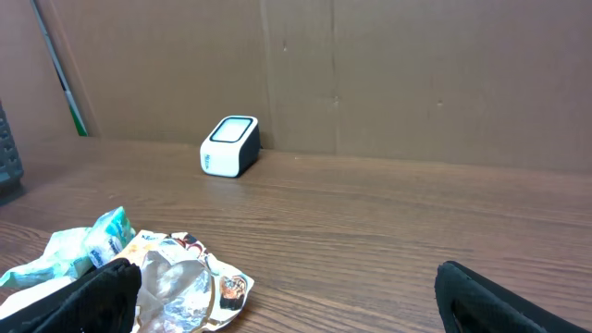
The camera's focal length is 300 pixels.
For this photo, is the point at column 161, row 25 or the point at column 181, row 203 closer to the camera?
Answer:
Going with the point at column 181, row 203.
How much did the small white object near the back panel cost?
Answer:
The photo can't show what it cost.
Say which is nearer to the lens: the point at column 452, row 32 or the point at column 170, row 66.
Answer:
The closer one is the point at column 452, row 32.
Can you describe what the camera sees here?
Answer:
A brown wood-grain surface stretches back to a plain brown upright panel. Crumpled plastic packaging lies at the lower left, a small white block-like object with a dark side stands near the panel, and part of a dark object shows at the left edge. Two dark gripper fingers reach in from the bottom corners.
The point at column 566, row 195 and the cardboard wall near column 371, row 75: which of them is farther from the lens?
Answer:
It's the cardboard wall near column 371, row 75.
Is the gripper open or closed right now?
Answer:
It's open.
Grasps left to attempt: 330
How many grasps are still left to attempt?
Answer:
330 grasps
